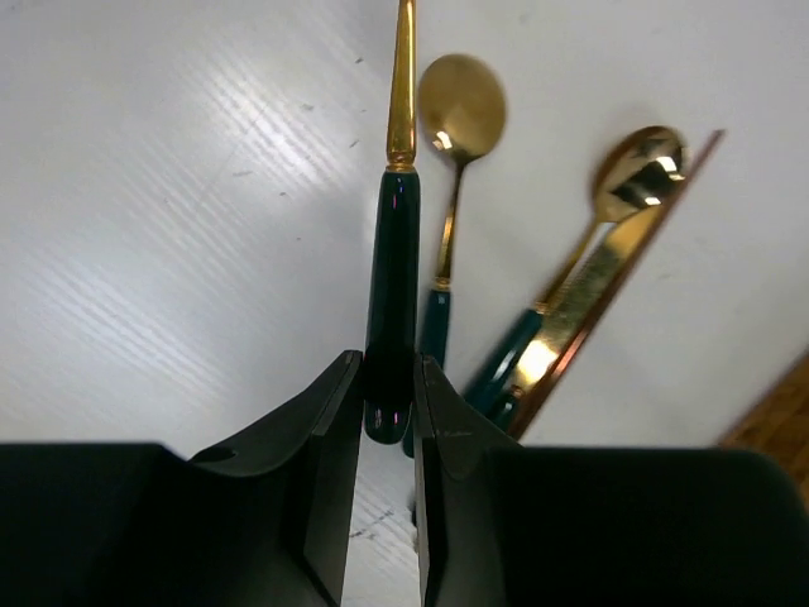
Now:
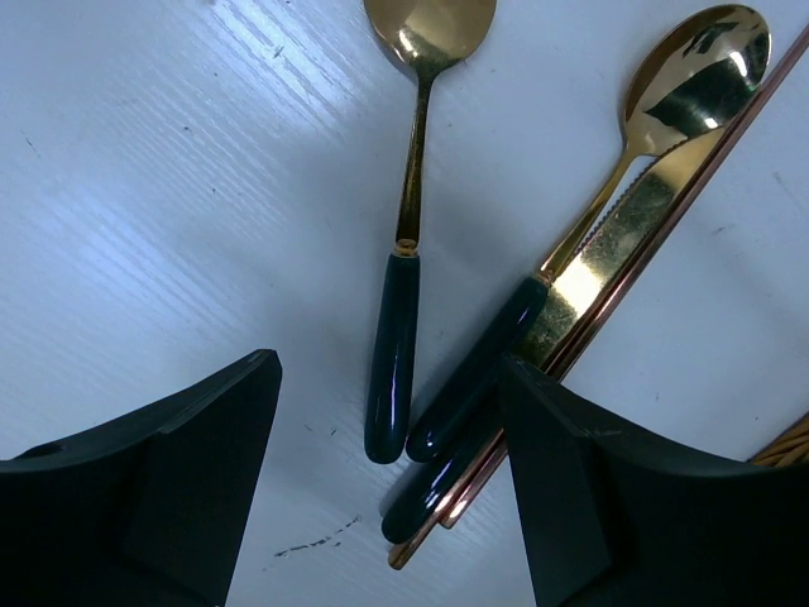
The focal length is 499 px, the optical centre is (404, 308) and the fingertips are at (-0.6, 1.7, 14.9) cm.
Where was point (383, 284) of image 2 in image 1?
[423, 310]
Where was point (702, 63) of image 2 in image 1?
[643, 162]
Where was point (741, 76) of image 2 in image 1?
[666, 172]
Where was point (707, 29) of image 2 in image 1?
[645, 141]
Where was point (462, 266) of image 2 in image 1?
[479, 300]
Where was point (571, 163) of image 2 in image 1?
[557, 226]
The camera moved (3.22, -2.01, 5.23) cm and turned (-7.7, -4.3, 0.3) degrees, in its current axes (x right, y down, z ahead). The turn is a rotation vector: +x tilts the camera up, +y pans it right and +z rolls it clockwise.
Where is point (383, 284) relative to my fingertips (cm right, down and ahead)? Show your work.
Same point in image 1: (423, 310)
Lens distortion: small
Corrected for the turn = (423, 310) rotated by (7.7, 4.3, -0.3) degrees = (461, 242)
Shift in x = 461 - 383 = 78 px
Pixels from centre = 461 - 404 = 57 px
Depth = (focal length · move right - pixels from centre · move ahead) / shift = (499 · 3.22 - 57 · 5.23) / 78 = (1606.78 - 298.11) / 78 = 1308.67 / 78 = 16.8 cm
Right of the camera = (x - centre x) · depth / focal length = (383 - 404) · 16.8 / 499 = -0.7 cm
Down from the camera = (y - centre y) · depth / focal length = (284 - 308) · 16.8 / 499 = -0.8 cm
From the fingertips = (right, down, depth) - fingertips = (-0.7, -0.8, 16.8) - (-0.6, 1.7, 14.9) = (-0.1, -2.5, 1.9) cm
Is that point where the fingertips would close? no
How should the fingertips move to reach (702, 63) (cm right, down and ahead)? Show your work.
Same point in image 1: (643, 162)
Lens distortion: small, but the parallax is too slight for a reliable depth
Estimated depth ≈ 14.2 cm
Right of the camera ≈ 8.6 cm
Down from the camera ≈ -7.1 cm
From the fingertips = (right, down, depth) - fingertips = (8.6, -7.1, 14.2) - (-0.6, 1.7, 14.9) = (9.2, -8.8, -0.7) cm
Is that point where the fingertips would close? no
